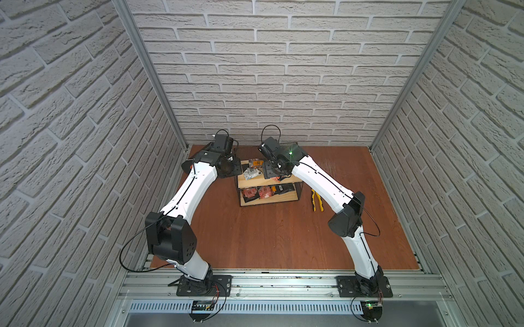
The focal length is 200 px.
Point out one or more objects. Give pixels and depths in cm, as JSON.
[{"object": "aluminium mounting rail", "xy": [258, 289], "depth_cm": 75.6}, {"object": "black tea bag lower shelf", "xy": [281, 188], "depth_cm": 100.9}, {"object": "red tea bag lower shelf", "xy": [248, 193], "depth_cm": 99.3}]
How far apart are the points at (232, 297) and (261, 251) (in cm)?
19.3
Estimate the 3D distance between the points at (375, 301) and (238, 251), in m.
0.559
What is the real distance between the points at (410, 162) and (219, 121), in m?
1.005
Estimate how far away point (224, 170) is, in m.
0.690
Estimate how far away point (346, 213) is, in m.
0.511
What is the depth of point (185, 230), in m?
0.436
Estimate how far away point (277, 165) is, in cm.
59.3
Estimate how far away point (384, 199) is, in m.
1.007
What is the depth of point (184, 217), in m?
0.451
